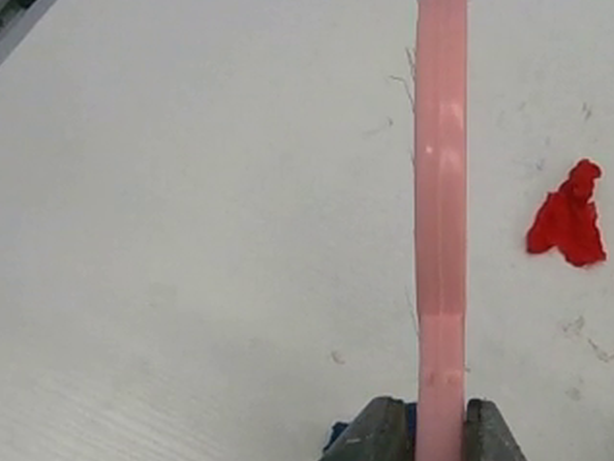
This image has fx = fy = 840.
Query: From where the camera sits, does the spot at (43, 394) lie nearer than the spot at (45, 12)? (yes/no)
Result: Yes.
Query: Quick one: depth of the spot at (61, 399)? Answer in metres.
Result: 0.410
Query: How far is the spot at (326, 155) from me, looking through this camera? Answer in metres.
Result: 0.494
